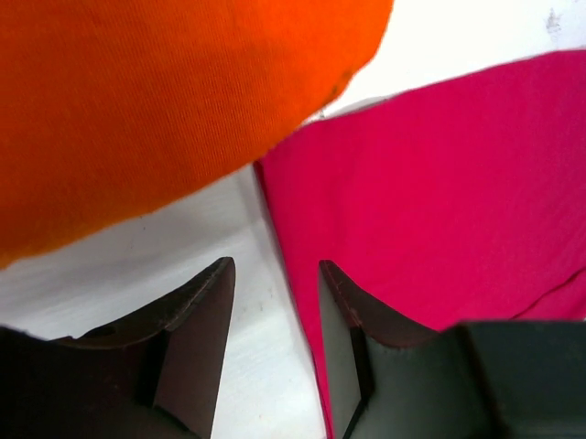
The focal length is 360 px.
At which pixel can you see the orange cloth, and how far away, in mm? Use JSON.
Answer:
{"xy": [165, 101], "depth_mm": 69}

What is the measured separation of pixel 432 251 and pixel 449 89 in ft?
0.35

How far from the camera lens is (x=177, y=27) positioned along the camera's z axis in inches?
2.52

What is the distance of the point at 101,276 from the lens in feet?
0.48

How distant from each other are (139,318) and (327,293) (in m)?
0.06

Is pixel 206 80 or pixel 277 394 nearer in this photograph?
pixel 206 80

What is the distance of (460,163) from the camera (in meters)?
0.23

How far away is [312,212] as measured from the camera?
18.7 centimetres

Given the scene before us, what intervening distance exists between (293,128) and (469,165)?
185mm

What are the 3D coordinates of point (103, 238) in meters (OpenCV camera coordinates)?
(-0.074, 0.005, 0.141)

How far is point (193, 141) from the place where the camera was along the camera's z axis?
0.08m

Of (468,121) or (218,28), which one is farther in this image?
(468,121)

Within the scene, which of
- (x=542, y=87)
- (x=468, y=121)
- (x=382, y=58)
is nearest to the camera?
(x=382, y=58)

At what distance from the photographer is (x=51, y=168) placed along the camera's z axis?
64 millimetres

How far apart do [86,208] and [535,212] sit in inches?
13.27

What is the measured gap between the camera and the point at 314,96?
9.2 cm

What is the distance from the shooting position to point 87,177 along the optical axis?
0.07 meters

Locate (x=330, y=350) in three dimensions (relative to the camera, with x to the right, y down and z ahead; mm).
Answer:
(13, 40, 114)
